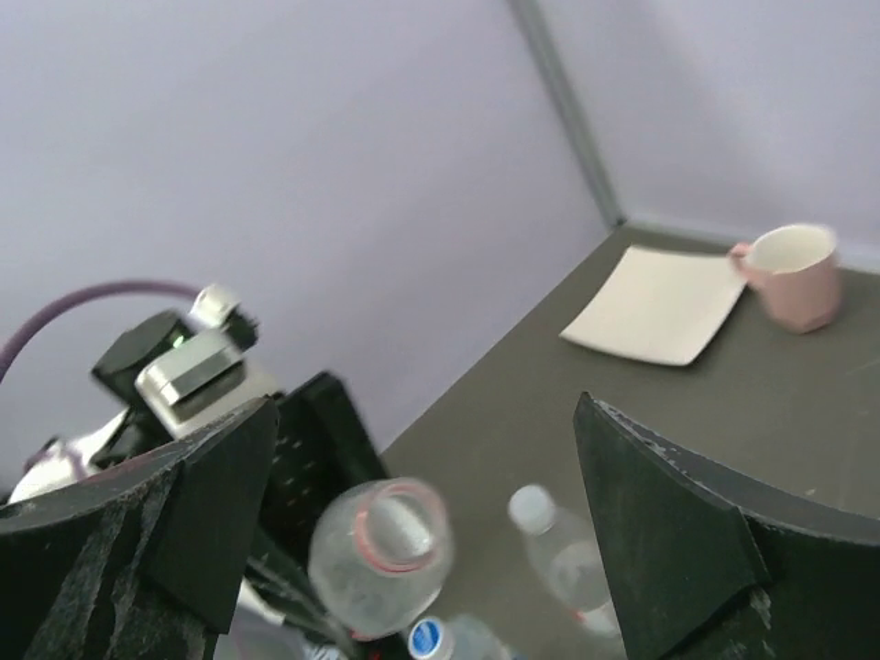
Measured from the fingertips, the bottle at column 380, row 556 is 0.072 m away.
